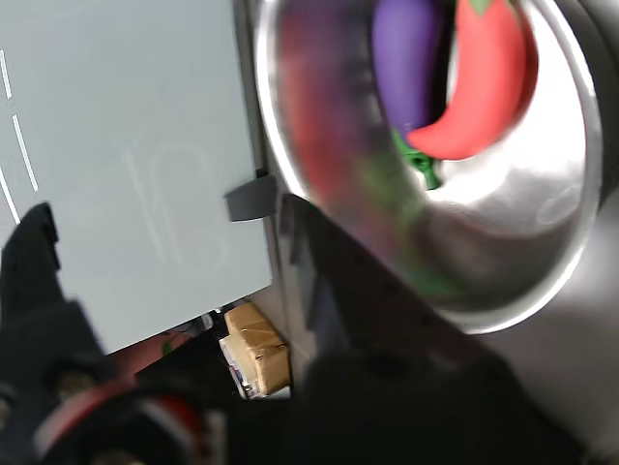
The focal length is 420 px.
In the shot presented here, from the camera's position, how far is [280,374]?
0.743m

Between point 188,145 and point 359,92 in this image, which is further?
point 188,145

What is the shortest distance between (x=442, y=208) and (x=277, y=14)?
6.68 inches

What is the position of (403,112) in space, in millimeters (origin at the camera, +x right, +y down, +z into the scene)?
(67, -79, 255)

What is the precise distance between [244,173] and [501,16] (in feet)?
1.229

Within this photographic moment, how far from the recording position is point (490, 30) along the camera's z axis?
0.571 feet

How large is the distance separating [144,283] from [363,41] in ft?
1.262

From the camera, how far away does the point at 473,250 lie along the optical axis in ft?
0.810

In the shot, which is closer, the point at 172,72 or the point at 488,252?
the point at 488,252

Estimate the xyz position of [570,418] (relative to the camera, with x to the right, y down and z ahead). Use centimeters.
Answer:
(21.5, 14.6, 24.0)

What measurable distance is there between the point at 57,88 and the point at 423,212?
360 millimetres

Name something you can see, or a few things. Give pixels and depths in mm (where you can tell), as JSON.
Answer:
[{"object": "chilli", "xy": [479, 91], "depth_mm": 198}, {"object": "eggplant", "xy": [409, 58], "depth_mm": 230}, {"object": "pan", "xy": [542, 242]}]

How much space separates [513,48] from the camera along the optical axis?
17.7 cm

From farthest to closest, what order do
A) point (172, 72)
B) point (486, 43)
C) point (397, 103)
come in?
point (172, 72)
point (397, 103)
point (486, 43)

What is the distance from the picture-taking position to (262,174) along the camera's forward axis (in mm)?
511

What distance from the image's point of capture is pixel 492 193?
0.815 feet

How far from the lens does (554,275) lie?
0.433ft

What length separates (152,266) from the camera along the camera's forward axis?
487 millimetres
